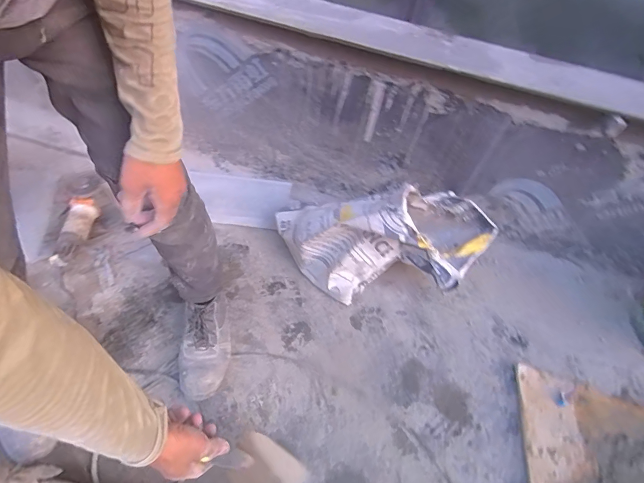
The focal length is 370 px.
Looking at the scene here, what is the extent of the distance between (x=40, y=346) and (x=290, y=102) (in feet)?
2.857

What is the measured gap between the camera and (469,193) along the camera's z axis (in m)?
1.067

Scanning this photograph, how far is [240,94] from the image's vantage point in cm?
103.4

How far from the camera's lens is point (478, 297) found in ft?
3.672

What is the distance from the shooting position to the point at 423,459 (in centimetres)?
84.9

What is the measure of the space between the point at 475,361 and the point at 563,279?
1.459 feet

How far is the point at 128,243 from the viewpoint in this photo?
1103 mm

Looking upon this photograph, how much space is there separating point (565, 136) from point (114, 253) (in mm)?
1246

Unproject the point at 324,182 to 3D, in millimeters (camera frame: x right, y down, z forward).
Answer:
(7, -199, 1231)

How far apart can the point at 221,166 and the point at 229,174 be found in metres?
0.044

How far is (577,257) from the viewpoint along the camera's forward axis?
116.1 centimetres

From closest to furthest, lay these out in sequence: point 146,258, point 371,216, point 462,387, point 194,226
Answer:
1. point 194,226
2. point 371,216
3. point 462,387
4. point 146,258

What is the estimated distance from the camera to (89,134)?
1.634ft

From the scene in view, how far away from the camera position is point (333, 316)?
1.041 m

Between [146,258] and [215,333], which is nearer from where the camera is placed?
[215,333]

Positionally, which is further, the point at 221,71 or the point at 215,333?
the point at 221,71

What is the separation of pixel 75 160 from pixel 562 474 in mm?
1682

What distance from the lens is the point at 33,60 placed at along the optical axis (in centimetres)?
44.1

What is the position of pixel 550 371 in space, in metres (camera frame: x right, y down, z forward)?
(0.621, 0.353, 0.993)

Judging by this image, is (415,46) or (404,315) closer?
(415,46)

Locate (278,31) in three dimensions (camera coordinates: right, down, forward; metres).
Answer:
(-0.107, -0.518, 0.900)

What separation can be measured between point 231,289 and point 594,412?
1.005 meters

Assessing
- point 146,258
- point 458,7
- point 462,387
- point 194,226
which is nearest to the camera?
point 194,226
